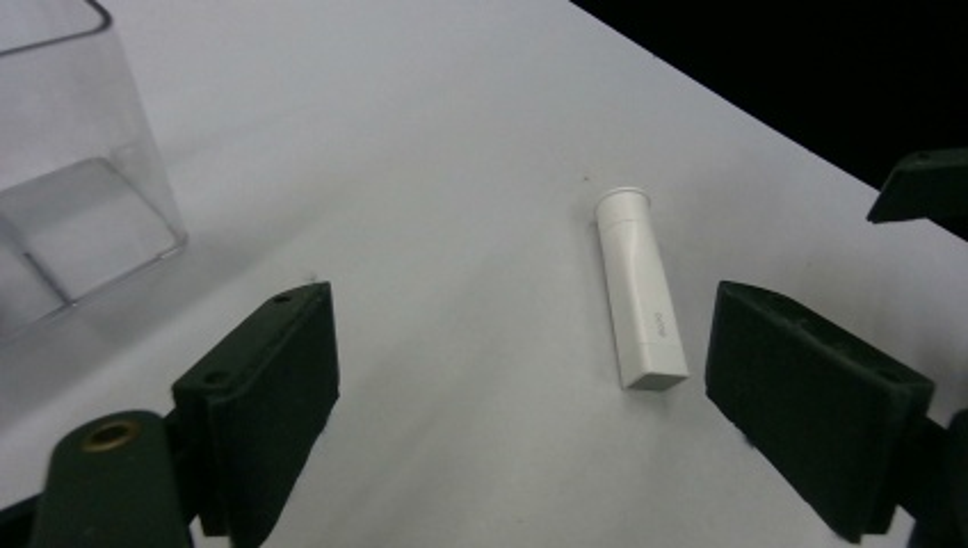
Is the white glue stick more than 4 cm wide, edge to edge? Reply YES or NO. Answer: NO
